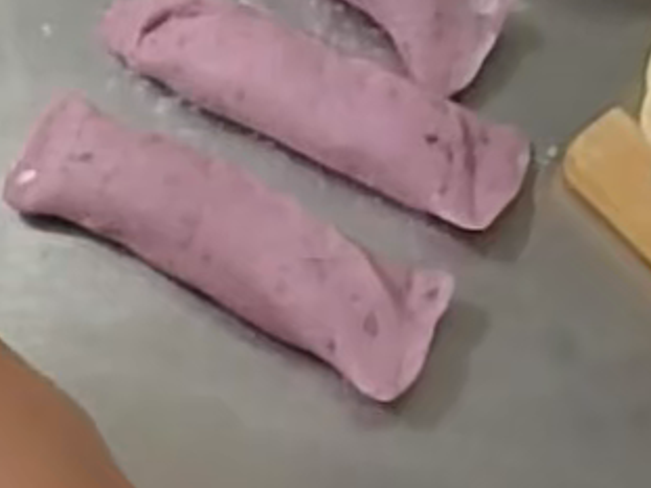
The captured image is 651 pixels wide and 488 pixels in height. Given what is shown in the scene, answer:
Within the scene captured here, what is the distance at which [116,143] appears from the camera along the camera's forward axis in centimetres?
45.7

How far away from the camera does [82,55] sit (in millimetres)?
498

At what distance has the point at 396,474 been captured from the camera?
1.460 ft

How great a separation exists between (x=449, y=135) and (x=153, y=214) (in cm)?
10.3

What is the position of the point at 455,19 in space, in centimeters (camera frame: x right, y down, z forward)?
(4.5, -7.8, 48.9)

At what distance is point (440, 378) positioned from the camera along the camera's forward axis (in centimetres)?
47.0

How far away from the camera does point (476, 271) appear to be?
0.48m

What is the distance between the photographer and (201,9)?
483 millimetres

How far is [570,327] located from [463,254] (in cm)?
4.6

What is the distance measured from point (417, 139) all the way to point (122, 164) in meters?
0.10

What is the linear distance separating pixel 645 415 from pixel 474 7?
15.6 cm

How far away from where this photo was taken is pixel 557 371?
0.46 metres

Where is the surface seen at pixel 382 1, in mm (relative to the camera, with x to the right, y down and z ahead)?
(19, -85, 488)

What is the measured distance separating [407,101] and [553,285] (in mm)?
80

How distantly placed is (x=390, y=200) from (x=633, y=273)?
0.278ft

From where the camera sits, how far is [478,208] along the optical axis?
0.46 meters

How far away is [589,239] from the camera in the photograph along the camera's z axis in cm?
47.9

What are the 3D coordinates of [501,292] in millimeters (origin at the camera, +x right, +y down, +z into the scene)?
(60, 17, 478)
